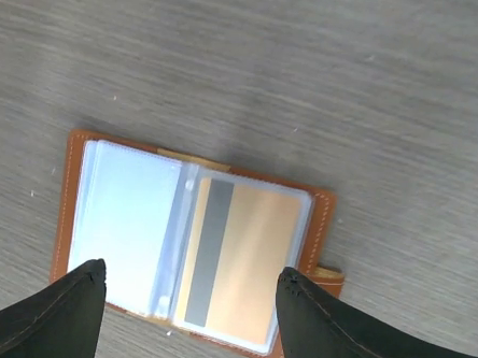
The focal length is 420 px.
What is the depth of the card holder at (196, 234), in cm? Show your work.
True span ≈ 17.1 cm
Opposite edges: (60, 216), (339, 287)
Apparent span = √((339 − 60)² + (287 − 216)²) = 288 px
Depth = focal length × true span ÷ apparent span = 420 × 17.1 ÷ 288 = 24.9 cm
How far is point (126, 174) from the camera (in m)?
0.242
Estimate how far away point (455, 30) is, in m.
0.190
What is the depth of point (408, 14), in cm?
19.5
